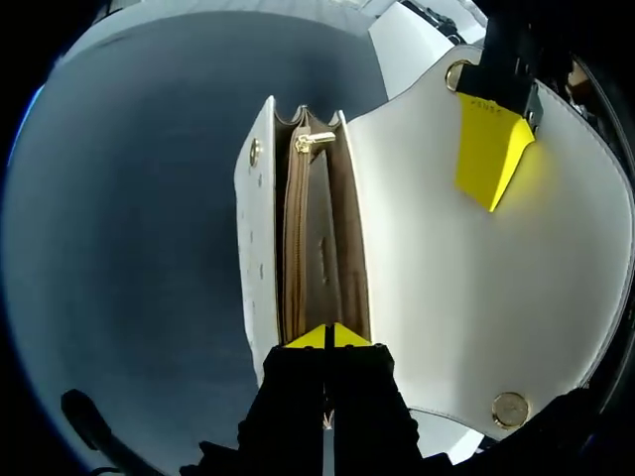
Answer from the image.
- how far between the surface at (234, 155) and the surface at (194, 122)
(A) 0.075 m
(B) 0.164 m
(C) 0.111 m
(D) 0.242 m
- A
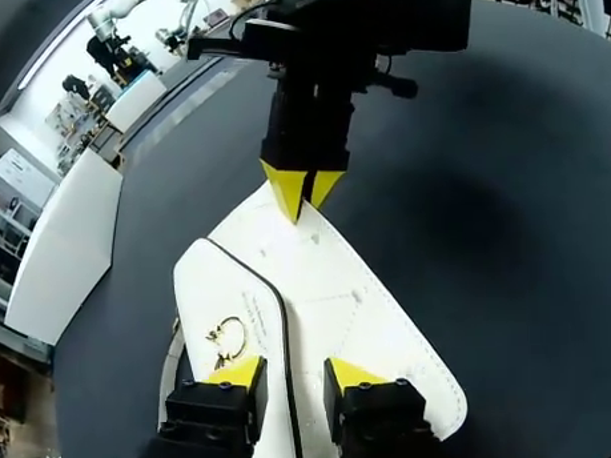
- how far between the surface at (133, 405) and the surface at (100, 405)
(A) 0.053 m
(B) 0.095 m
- B
